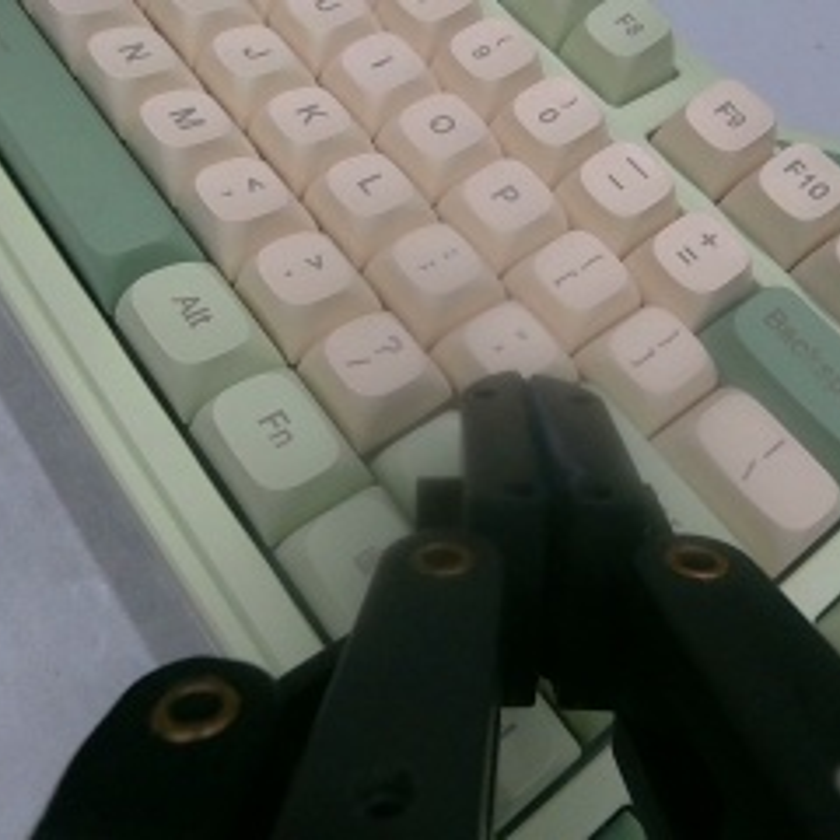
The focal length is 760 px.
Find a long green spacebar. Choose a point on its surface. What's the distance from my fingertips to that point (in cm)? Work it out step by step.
Where the fingertips would meet: pixel (520, 464), depth ≈ 11.2 cm
Long green spacebar: pixel (103, 211), depth ≈ 12.0 cm
Forward = object depth - fingertip depth = 12.0 - 11.2 = 0.8 cm
Right of the fingertips ≈ -6.5 cm
Down from the fingertips ≈ -3.9 cm
Total distance = sqrt(forward^2 + right^2 + down^2) = sqrt(0.8^2 + (-6.5)^2 + (-3.9)^2) = 7.6 cm
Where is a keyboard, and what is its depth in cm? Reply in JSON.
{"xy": [316, 208], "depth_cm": 12.9}
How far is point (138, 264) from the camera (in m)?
0.118
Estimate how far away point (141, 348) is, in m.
0.114
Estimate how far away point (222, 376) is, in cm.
11.0
